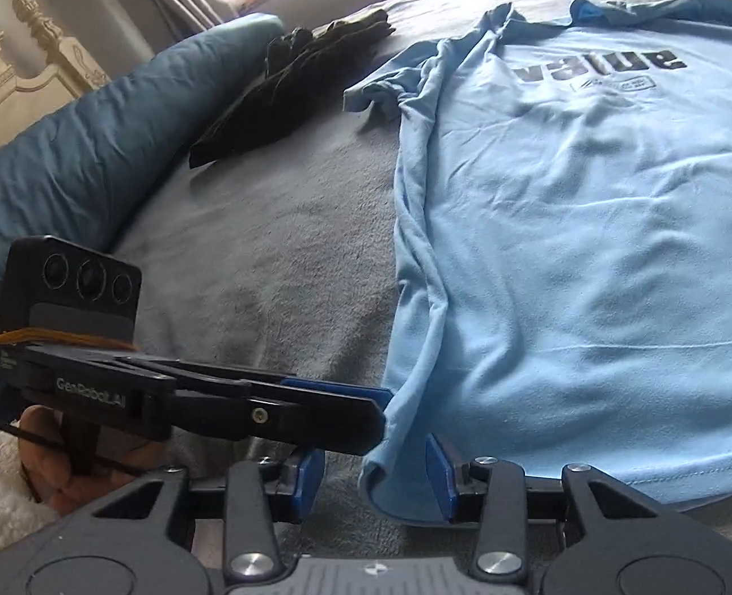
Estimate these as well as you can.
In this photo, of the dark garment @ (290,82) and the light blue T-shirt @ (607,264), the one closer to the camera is the light blue T-shirt.
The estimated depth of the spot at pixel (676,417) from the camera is 138 mm.
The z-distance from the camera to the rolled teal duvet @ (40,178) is 497 mm.
